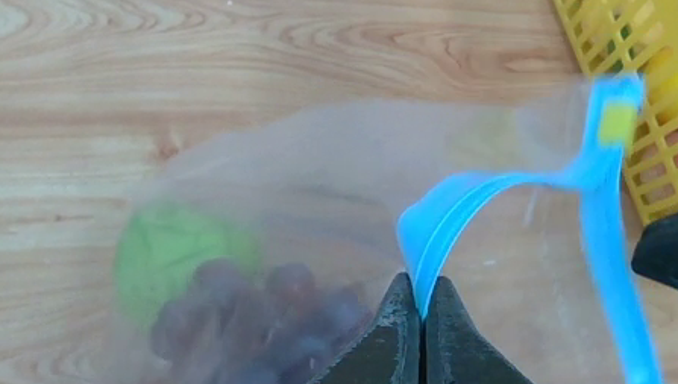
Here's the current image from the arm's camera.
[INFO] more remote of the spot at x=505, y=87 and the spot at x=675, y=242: spot at x=505, y=87
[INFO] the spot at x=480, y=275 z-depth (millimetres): 419
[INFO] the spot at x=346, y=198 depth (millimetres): 411
